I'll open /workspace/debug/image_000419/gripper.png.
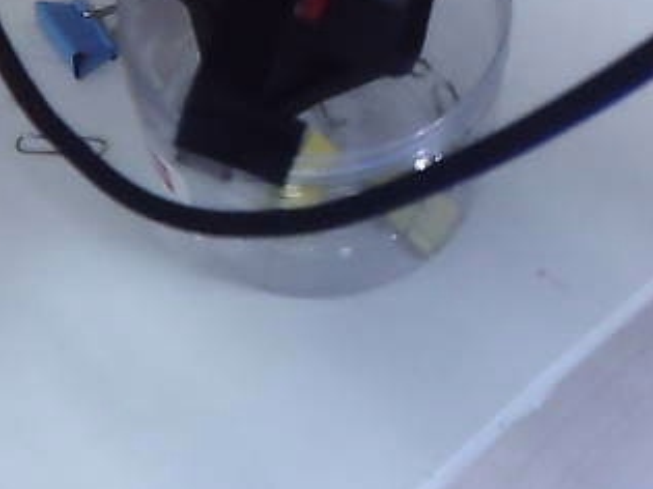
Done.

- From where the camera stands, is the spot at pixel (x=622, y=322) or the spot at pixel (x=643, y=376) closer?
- The spot at pixel (x=622, y=322)
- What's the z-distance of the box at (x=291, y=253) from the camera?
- 0.276 metres
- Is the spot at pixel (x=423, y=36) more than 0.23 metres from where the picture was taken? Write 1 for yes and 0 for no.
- 0
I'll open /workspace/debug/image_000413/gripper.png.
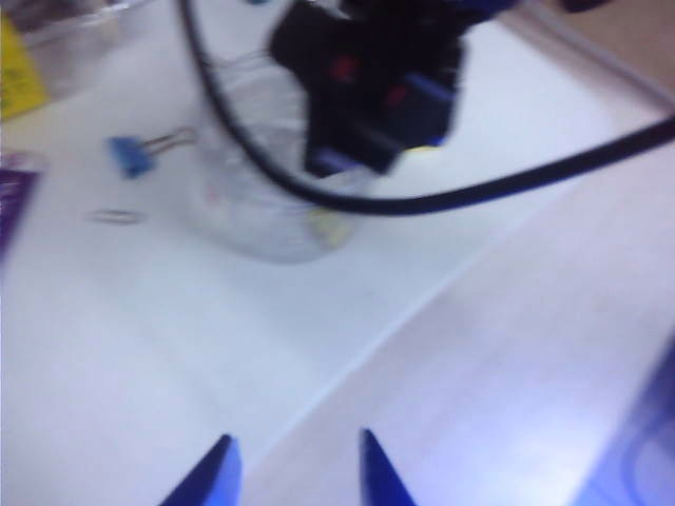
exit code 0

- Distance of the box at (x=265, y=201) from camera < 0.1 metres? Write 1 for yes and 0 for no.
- 0
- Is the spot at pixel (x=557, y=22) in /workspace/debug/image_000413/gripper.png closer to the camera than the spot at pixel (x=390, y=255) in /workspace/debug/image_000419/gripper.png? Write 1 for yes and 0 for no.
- 0
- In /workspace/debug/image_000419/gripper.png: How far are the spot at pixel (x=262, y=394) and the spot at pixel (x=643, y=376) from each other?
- 0.142 metres
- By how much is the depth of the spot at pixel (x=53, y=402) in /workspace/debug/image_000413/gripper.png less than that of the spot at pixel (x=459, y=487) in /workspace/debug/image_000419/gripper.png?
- 0.075 metres
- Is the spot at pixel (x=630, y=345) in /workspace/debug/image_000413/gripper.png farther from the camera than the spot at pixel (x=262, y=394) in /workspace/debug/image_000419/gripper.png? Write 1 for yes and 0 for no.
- 1
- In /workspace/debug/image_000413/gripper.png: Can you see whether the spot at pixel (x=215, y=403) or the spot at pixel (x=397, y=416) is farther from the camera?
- The spot at pixel (x=397, y=416)
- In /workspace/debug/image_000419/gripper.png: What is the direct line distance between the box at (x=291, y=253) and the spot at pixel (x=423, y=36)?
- 0.112 metres
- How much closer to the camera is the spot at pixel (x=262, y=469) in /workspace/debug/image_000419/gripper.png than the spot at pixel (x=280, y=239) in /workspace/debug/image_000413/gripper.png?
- 0.037 metres
